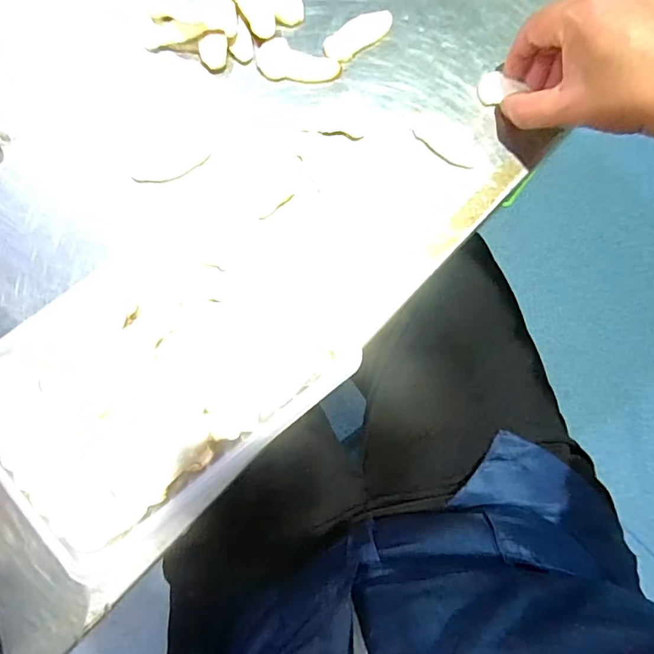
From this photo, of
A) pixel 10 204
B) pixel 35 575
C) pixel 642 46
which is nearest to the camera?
pixel 642 46

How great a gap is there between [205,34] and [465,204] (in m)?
0.22

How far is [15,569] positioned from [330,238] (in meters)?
0.29

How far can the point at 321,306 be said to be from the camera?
1.025 ft

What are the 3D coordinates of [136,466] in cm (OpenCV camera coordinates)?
(-11.2, 8.2, 27.1)

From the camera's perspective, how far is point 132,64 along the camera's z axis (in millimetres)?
334

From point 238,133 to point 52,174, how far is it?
0.423 ft

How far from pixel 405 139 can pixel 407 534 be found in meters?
0.29

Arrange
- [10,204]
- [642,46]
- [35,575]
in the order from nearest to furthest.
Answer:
1. [642,46]
2. [35,575]
3. [10,204]

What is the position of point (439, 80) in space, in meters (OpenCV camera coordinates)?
(0.085, -0.185, 0.346)

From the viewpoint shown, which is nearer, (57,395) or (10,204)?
(57,395)

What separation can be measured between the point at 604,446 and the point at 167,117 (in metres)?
1.19

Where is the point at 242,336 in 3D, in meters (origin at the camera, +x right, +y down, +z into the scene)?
(-0.055, 0.006, 0.299)

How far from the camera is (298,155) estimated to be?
324 millimetres

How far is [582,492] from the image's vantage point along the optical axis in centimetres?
42.5

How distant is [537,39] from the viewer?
0.30 m

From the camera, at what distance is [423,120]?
1.110 ft

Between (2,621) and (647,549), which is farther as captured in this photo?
(647,549)

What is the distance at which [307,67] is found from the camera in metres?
0.34

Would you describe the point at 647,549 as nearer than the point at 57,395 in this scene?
No

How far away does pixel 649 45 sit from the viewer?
25.3 cm

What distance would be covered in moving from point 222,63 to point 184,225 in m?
0.12

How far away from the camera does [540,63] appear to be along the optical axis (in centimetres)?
33.4
